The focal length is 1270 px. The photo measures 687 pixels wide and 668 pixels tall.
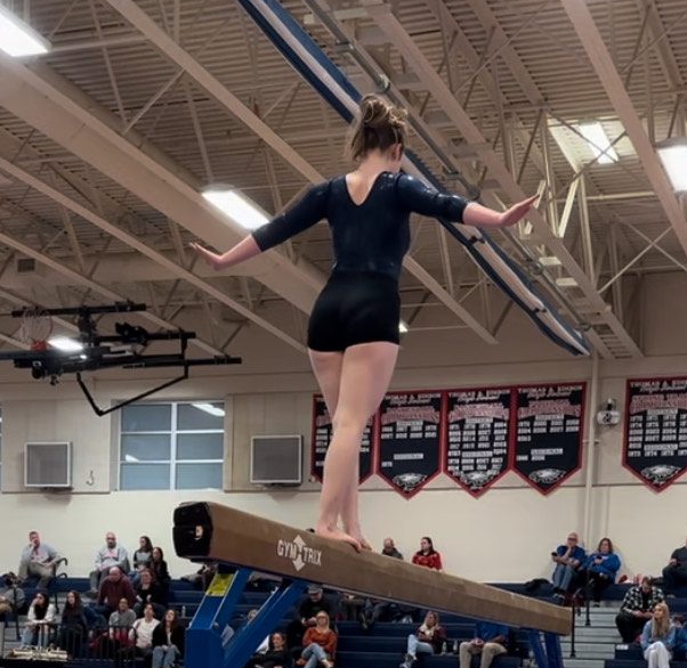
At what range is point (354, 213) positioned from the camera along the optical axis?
5423 mm

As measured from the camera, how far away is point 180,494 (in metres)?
25.4

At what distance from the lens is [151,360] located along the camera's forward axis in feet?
65.5

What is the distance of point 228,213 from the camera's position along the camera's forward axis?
15.8 meters

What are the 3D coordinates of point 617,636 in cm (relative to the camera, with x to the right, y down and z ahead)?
(451, 498, 2060)

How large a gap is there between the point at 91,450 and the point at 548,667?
1883 centimetres

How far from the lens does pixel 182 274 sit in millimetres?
18944

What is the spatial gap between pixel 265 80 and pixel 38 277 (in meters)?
7.19

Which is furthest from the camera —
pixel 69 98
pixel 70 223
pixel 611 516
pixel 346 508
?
pixel 611 516

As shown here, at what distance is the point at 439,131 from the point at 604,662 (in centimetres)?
894

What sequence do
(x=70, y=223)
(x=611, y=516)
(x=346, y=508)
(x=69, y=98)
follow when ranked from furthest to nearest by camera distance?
(x=611, y=516) > (x=70, y=223) > (x=69, y=98) > (x=346, y=508)

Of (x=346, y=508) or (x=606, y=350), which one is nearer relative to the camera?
(x=346, y=508)

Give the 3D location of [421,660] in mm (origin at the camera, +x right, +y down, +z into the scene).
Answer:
(1215, 5086, 19549)

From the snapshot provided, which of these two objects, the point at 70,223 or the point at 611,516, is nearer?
the point at 70,223

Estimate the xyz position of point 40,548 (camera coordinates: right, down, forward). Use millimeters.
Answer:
(-6032, 4284, 25260)

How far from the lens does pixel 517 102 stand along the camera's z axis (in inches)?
609

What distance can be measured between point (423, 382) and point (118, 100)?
11.8 m

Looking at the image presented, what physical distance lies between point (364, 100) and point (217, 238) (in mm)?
11379

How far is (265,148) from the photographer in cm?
1692

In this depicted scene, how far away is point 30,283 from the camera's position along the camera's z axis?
68.7ft

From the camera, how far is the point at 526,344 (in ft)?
77.2

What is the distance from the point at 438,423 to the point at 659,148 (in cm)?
1121

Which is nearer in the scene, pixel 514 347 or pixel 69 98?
pixel 69 98
